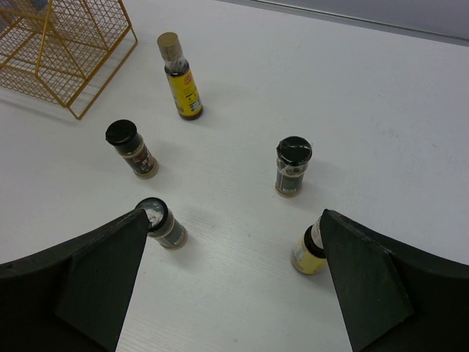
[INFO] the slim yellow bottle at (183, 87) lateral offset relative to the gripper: Left by 7.5cm.
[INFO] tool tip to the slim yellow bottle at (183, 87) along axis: 29.9cm.
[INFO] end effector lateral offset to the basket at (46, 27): Left by 27.4cm.
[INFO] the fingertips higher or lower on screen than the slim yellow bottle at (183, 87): Lower.
